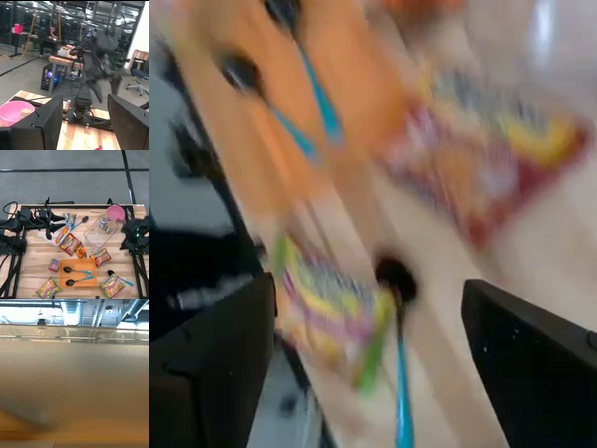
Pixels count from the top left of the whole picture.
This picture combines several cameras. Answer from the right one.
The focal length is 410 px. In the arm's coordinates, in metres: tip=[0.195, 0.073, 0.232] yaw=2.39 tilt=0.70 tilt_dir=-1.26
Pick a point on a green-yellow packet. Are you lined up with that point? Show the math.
Green-yellow packet: at (327, 305)
Going straight down, the gripper lands at: (542, 240)
Gap right in the picture ≈ -0.203 m
Gap up in the picture ≈ -0.079 m
Picture right, in the arm's axes = (cos(yaw), sin(yaw)) = (cos(2.39), sin(2.39)) = (-0.731, 0.683)
Picture up, in the arm's axes = (-sin(yaw), cos(yaw)) = (-0.683, -0.731)
Move = gap right × picture right + gap up × picture up = -0.203 × (-0.731, 0.683) + (-0.079) × (-0.683, -0.731) = (0.202, -0.081) m
Goal = tip + move = (0.195, 0.073) + (0.202, -0.081) = (0.397, -0.008) m
Distance to move = √(0.202² + (-0.081)²) = 0.218 m
Lined up (within 0.02 m)? 0.218 ≥ 0.02, so no
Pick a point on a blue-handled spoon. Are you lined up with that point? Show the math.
Blue-handled spoon: at (398, 324)
Going straight down, the gripper lands at: (542, 240)
Gap right in the picture ≈ -0.122 m
Gap up in the picture ≈ -0.086 m
Picture right, in the arm's axes = (cos(yaw), sin(yaw)) = (cos(2.39), sin(2.39)) = (-0.731, 0.683)
Picture up, in the arm's axes = (-sin(yaw), cos(yaw)) = (-0.683, -0.731)
Move = gap right × picture right + gap up × picture up = -0.122 × (-0.731, 0.683) + (-0.086) × (-0.683, -0.731) = (0.148, -0.020) m
Goal = tip + move = (0.195, 0.073) + (0.148, -0.020) = (0.343, 0.053) m
Distance to move = √(0.148² + (-0.020)²) = 0.149 m
Lined up (within 0.02 m)? 0.149 ≥ 0.02, so no
